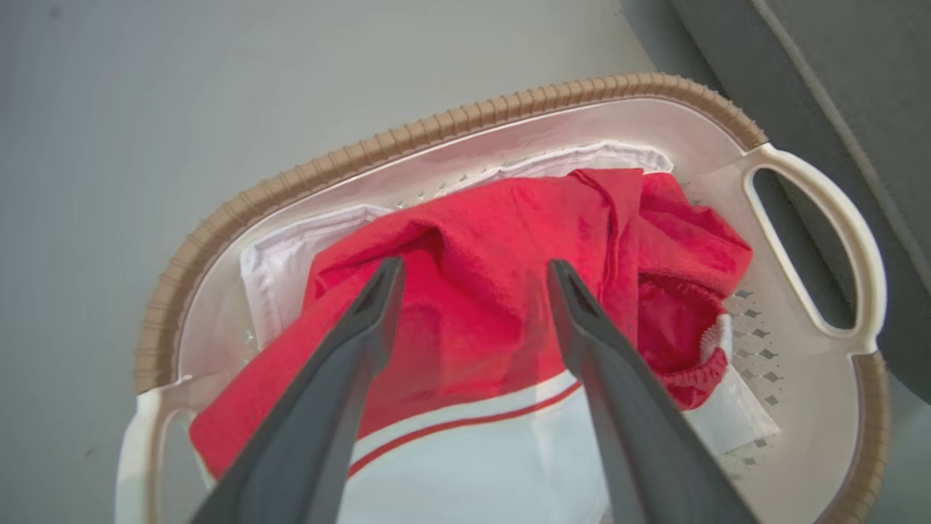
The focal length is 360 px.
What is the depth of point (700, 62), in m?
0.40
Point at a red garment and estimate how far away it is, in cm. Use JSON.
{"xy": [654, 252], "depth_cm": 19.0}
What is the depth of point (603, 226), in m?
0.16
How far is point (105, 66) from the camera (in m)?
0.28
